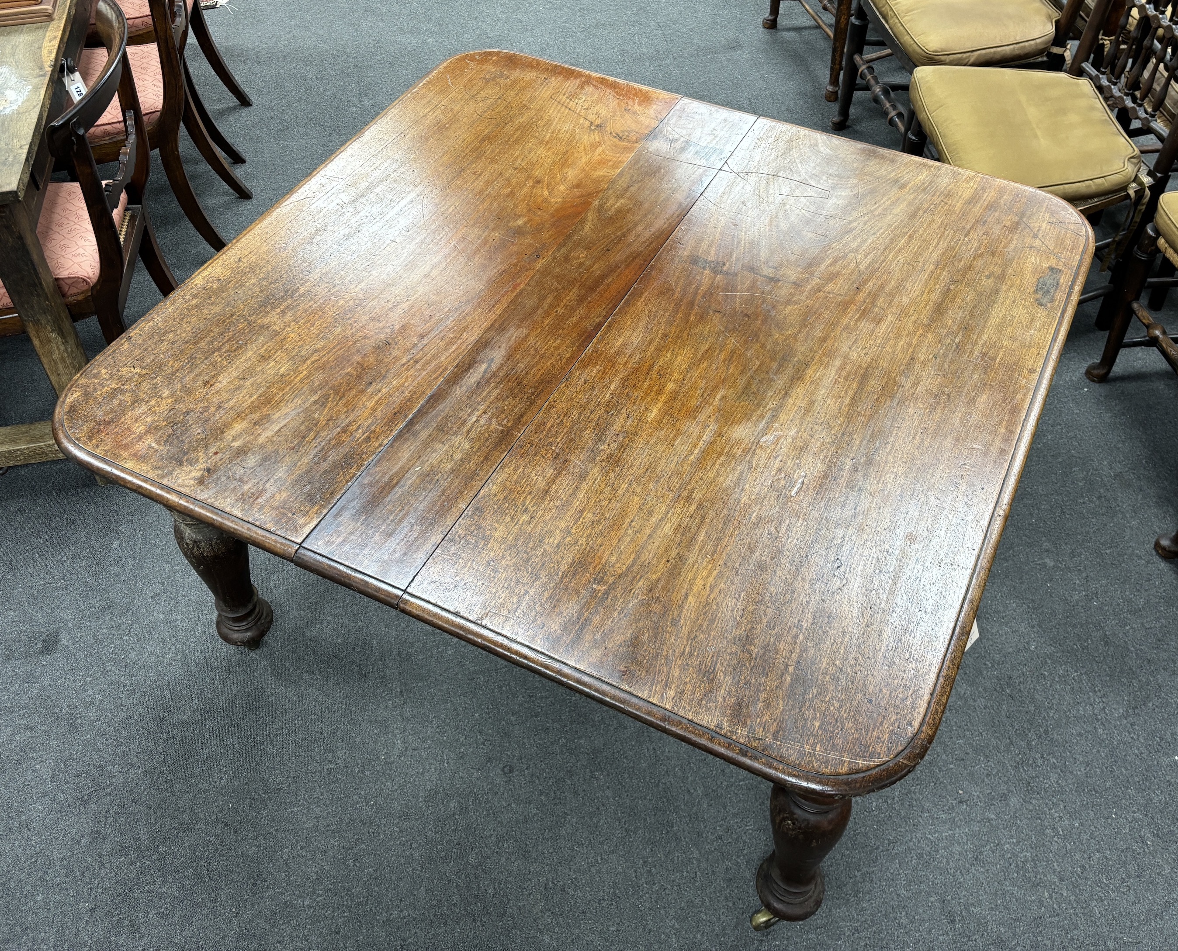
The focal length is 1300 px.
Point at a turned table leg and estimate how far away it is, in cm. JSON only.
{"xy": [798, 855], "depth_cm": 166.8}
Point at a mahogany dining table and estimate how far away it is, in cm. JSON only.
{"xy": [620, 411], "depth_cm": 166.9}
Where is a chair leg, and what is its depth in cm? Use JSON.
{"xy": [1125, 303], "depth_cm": 238.0}
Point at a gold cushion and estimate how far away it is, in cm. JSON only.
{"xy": [1026, 130], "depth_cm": 239.0}
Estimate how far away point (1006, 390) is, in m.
1.69
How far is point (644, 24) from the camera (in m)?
3.58
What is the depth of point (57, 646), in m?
2.15
